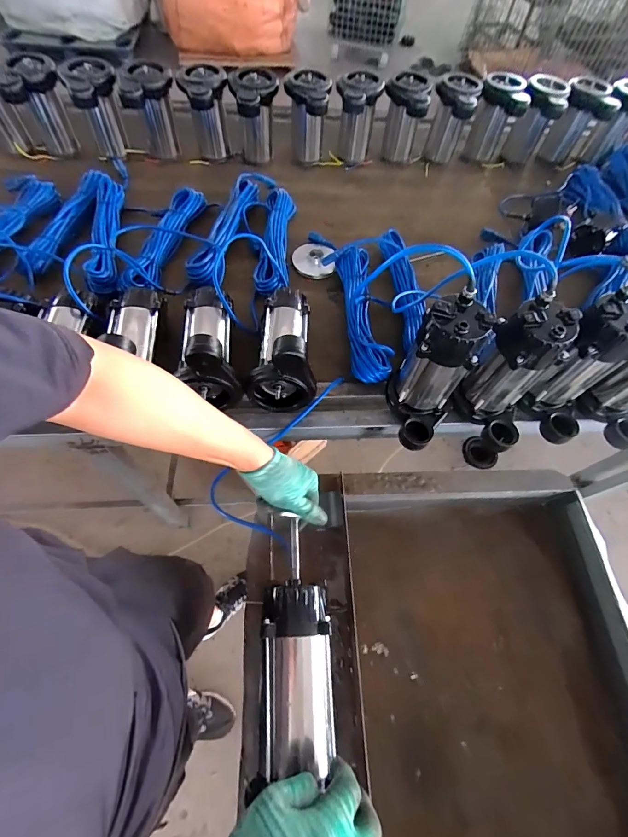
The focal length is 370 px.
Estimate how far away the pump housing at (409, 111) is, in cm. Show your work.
Opposite edges: (410, 70), (403, 164)
Physical span ≈ 26.5 cm
Span in the image = √((410 - 403)² + (164 - 70)²) = 94 px
Distance = focal length · physical span / span in the image = 370 · 26.5 / 94 = 104.3 cm
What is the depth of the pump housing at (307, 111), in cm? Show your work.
Opposite edges: (307, 68), (307, 166)
Physical span ≈ 26.6 cm
Span in the image = 166 - 68 = 98 px
Distance = focal length · physical span / span in the image = 370 · 26.6 / 98 = 100.4 cm
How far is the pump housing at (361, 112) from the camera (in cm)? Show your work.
Opposite edges: (360, 70), (360, 165)
Physical span ≈ 26.2 cm
Span in the image = 165 - 70 = 95 px
Distance = focal length · physical span / span in the image = 370 · 26.2 / 95 = 102.0 cm
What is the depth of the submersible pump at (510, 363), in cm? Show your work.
Opposite edges: (564, 305), (478, 446)
Physical span ≈ 27.3 cm
Span in the image = √((564 - 478)² + (446 - 305)²) = 165 px
Distance = focal length · physical span / span in the image = 370 · 27.3 / 165 = 61.2 cm
